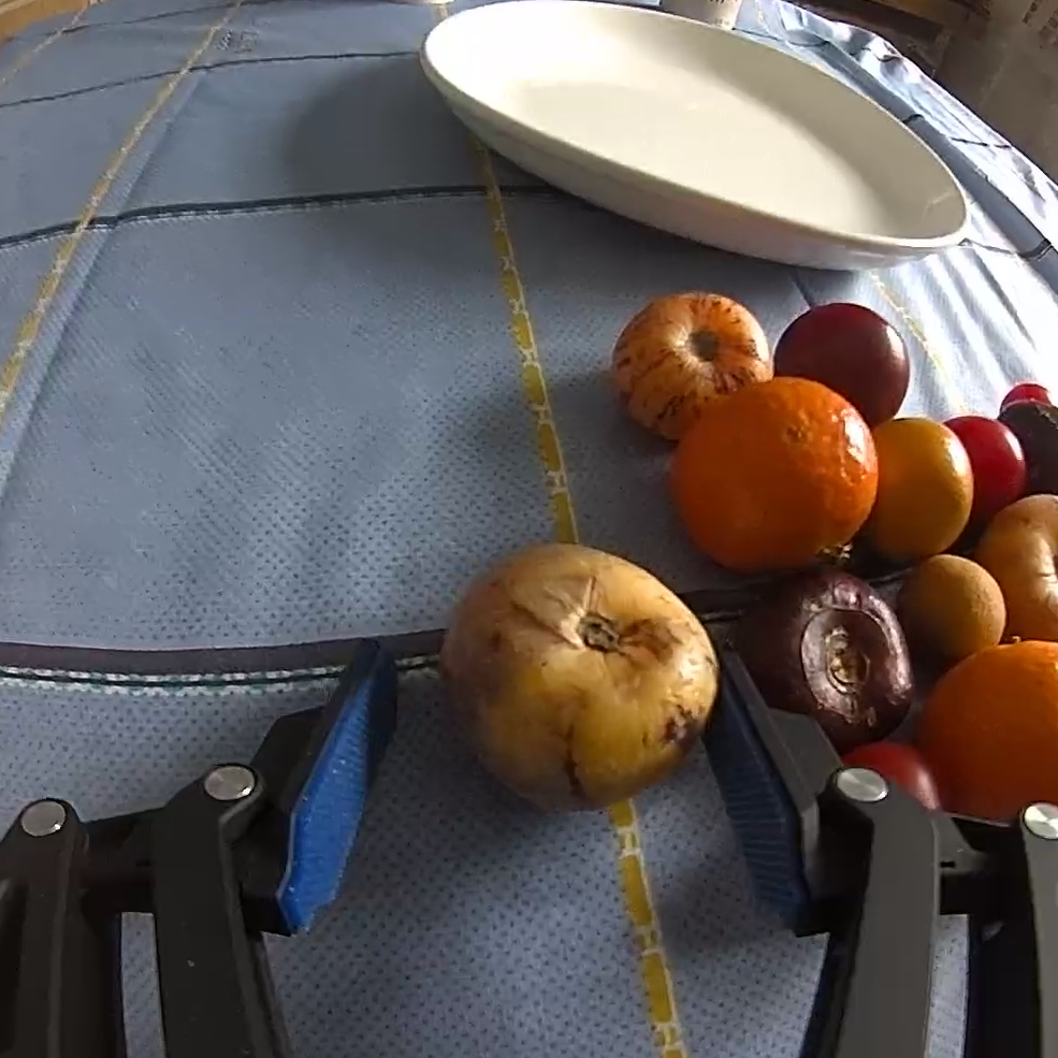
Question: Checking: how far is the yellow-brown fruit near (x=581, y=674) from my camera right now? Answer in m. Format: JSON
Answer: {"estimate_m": 0.10}

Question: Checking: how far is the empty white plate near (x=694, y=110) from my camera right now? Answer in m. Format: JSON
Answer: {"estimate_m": 0.30}

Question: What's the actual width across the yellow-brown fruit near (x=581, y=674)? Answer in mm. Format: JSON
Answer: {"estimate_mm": 42}

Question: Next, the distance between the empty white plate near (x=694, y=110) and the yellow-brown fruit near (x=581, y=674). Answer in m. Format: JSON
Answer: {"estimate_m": 0.31}

